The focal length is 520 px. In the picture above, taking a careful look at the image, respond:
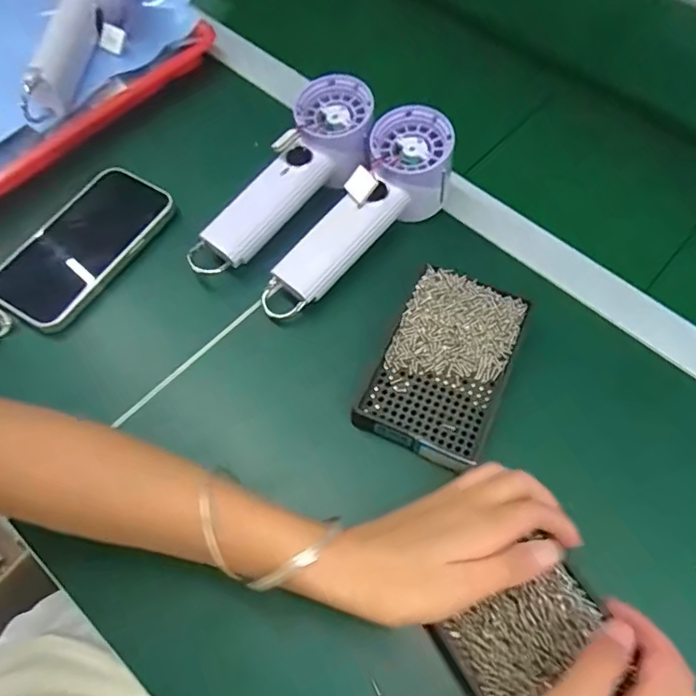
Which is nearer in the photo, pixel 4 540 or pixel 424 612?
pixel 424 612

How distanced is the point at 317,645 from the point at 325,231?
281 millimetres

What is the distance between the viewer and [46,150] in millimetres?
426

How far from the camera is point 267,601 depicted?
28.3 centimetres

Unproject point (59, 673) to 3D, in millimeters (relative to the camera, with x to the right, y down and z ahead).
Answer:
(-209, 236, 360)

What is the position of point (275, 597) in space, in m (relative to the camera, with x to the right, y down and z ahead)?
(-0.041, 0.143, 0.284)

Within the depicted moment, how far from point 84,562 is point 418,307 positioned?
0.27 metres

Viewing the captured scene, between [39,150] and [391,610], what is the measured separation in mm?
423

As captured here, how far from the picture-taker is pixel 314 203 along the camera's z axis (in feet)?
1.43

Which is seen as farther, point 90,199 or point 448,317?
point 90,199

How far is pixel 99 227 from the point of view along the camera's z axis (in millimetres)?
421

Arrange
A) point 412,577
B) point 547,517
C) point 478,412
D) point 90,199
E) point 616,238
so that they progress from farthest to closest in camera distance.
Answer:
point 616,238, point 90,199, point 478,412, point 547,517, point 412,577

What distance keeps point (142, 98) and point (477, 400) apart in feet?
1.25

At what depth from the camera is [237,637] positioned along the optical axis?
276 millimetres

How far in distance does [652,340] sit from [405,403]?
20.1cm

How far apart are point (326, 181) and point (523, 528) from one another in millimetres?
301

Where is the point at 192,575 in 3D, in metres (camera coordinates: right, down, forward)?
(-0.088, 0.129, 0.283)

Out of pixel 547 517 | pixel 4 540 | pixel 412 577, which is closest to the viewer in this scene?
pixel 412 577

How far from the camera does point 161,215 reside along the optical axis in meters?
0.42

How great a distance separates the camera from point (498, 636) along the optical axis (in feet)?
0.91

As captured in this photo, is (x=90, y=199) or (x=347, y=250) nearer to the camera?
(x=347, y=250)

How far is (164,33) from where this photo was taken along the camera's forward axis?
0.50 metres

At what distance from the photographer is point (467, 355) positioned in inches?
14.28
